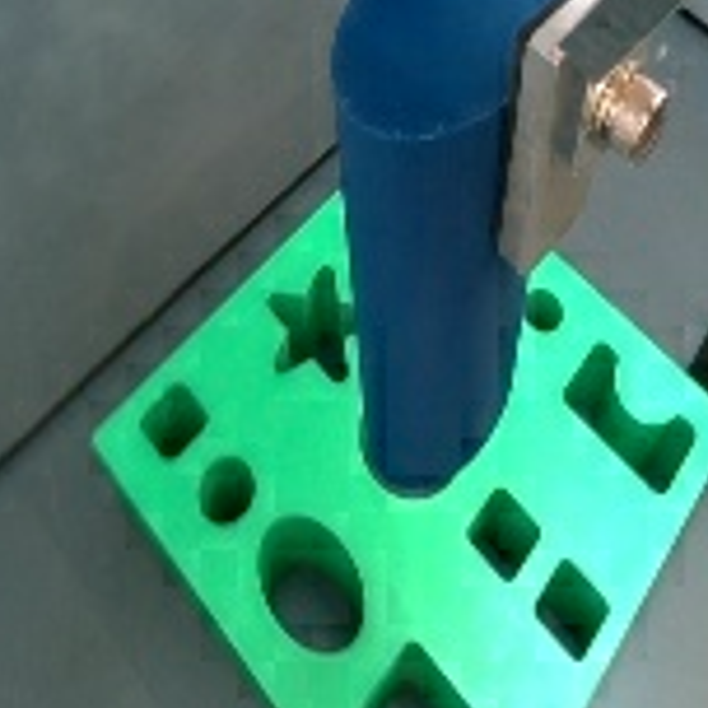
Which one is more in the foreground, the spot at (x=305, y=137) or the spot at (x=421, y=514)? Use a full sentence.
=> Comparing the spot at (x=305, y=137) and the spot at (x=421, y=514), the smaller distance from the camera belongs to the spot at (x=421, y=514).
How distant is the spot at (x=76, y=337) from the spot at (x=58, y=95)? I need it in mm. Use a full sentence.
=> The spot at (x=58, y=95) and the spot at (x=76, y=337) sit about 109 millimeters from each other.
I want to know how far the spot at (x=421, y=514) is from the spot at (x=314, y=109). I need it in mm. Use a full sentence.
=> The Euclidean distance from the spot at (x=421, y=514) to the spot at (x=314, y=109) measures 226 millimeters.
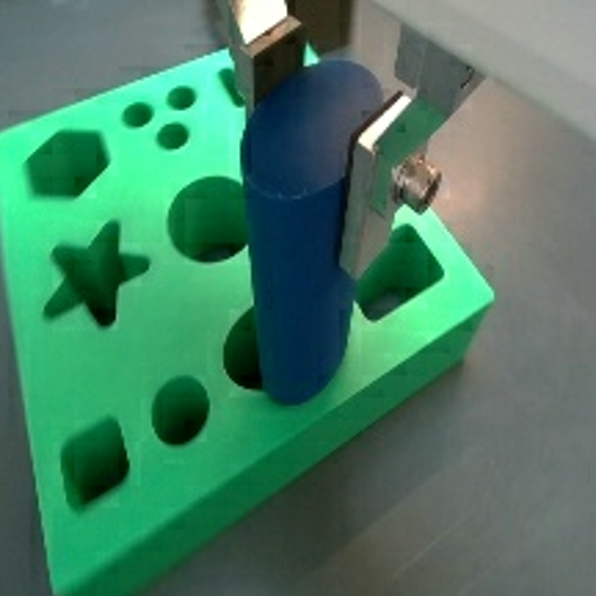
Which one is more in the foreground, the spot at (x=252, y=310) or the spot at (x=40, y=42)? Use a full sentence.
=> Comparing the spot at (x=252, y=310) and the spot at (x=40, y=42), the smaller distance from the camera belongs to the spot at (x=252, y=310).
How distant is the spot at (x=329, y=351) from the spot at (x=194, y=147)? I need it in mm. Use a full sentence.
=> The spot at (x=194, y=147) and the spot at (x=329, y=351) sit about 156 millimeters from each other.
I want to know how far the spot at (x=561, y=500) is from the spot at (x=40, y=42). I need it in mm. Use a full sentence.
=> The Euclidean distance from the spot at (x=561, y=500) to the spot at (x=40, y=42) measures 507 millimeters.
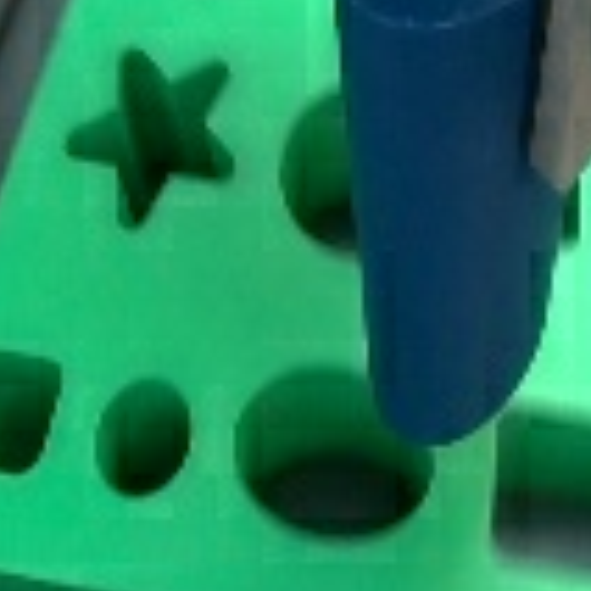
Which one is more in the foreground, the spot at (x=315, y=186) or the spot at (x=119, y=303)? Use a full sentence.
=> Comparing the spot at (x=315, y=186) and the spot at (x=119, y=303), the smaller distance from the camera belongs to the spot at (x=119, y=303).
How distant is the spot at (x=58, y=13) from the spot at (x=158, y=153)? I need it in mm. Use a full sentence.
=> The spot at (x=158, y=153) and the spot at (x=58, y=13) sit about 89 millimeters from each other.
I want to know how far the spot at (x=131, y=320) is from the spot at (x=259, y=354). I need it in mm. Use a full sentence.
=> The Euclidean distance from the spot at (x=131, y=320) to the spot at (x=259, y=354) measures 39 millimeters.
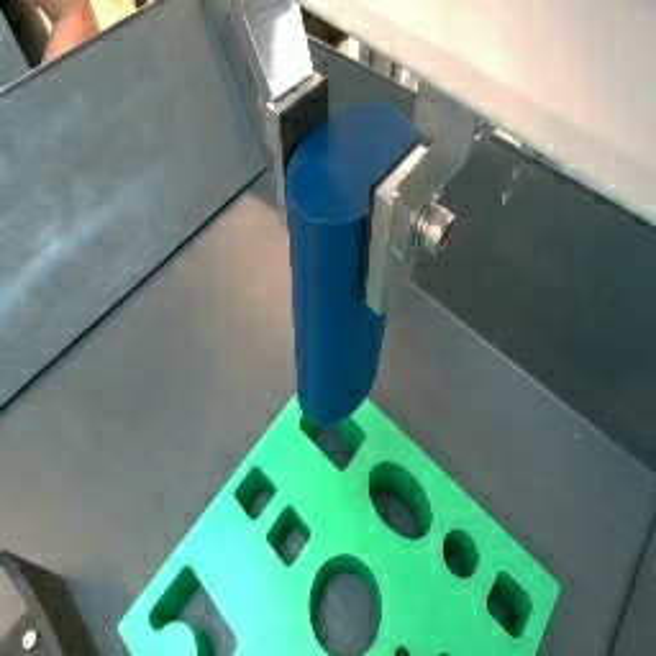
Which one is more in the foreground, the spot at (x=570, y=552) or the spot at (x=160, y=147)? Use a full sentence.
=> Comparing the spot at (x=570, y=552) and the spot at (x=160, y=147), the smaller distance from the camera belongs to the spot at (x=570, y=552).
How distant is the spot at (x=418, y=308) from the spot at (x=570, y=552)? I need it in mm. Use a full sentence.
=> The spot at (x=570, y=552) and the spot at (x=418, y=308) sit about 225 millimeters from each other.
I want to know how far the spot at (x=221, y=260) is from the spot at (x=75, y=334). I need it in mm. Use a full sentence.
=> The Euclidean distance from the spot at (x=221, y=260) to the spot at (x=75, y=334) measures 179 millimeters.
